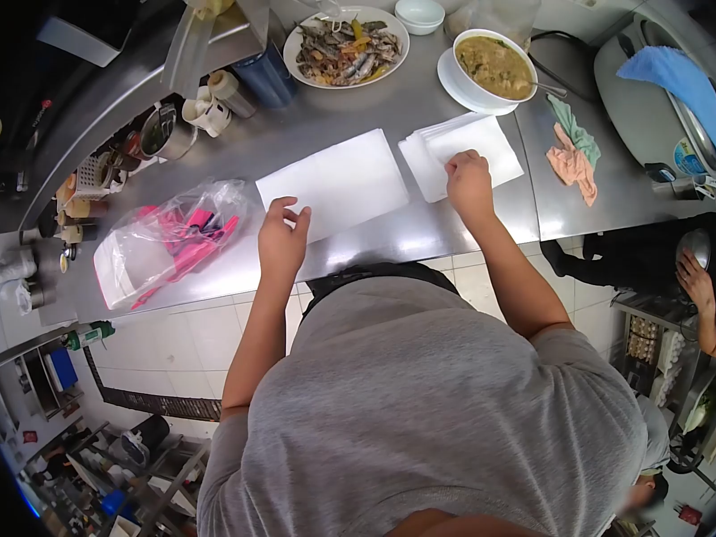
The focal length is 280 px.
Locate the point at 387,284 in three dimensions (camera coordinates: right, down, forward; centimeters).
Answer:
(3.8, 2.1, 34.8)

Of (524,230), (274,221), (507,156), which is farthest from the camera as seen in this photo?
(524,230)

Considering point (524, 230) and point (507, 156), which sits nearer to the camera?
point (507, 156)

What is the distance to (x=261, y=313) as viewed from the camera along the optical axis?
0.359 metres

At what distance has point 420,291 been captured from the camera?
33.3 centimetres

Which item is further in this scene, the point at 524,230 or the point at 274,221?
the point at 524,230

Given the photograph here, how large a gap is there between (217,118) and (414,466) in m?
0.598

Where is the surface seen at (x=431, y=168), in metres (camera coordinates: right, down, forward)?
(0.126, -0.177, 0.450)

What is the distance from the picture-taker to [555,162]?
0.456 metres

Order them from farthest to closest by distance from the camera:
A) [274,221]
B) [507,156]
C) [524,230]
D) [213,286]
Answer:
[213,286] → [524,230] → [507,156] → [274,221]

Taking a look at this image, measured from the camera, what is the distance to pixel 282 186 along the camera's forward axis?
0.487 metres

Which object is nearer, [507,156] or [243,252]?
[507,156]

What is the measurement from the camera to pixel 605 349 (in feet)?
4.340

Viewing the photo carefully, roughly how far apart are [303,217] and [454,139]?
0.290 meters

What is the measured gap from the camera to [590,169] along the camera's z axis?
17.36 inches

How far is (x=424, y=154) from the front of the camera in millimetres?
448

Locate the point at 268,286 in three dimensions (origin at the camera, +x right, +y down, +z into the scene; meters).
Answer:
(-0.123, 0.024, 0.360)

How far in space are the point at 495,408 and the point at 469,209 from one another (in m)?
0.283

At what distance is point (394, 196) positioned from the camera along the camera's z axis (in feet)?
1.563

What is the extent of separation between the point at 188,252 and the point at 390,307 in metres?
0.415

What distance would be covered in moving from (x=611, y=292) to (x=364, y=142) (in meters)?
1.916

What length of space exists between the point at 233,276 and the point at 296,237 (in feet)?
0.859

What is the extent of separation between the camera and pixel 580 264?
1.183 meters
